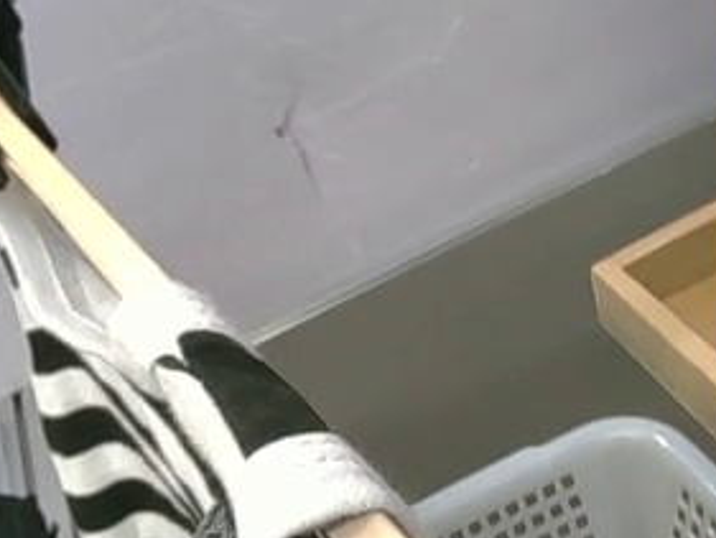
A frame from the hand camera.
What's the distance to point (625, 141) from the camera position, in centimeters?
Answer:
86.1cm
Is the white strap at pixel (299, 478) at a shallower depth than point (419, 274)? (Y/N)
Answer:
Y
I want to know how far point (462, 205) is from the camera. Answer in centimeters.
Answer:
90.1cm
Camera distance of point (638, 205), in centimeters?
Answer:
79.0cm
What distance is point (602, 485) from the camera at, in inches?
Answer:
19.7in
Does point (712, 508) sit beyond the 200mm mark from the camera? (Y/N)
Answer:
Y
